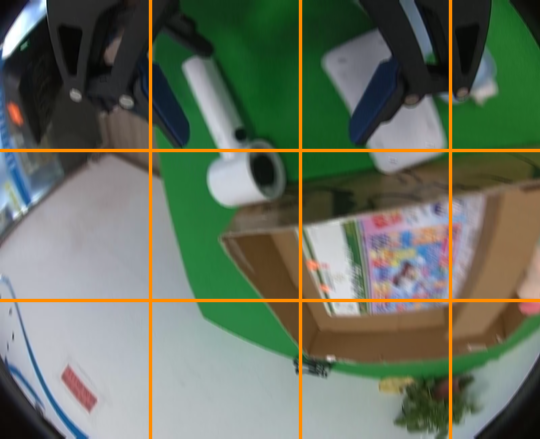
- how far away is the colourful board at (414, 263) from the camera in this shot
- Approx. 193 mm.
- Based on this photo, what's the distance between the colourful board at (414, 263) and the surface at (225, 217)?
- Approx. 307 mm.
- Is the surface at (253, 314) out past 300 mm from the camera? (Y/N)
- Y.
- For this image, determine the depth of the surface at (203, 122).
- Approx. 275 mm.
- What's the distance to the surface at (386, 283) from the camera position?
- Approx. 225 mm.
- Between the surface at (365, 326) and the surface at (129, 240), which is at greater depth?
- The surface at (129, 240).
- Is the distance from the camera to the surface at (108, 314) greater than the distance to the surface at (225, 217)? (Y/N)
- Y.
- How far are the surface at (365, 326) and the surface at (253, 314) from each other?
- Approx. 353 mm.
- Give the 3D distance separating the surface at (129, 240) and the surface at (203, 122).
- Approx. 1180 mm.
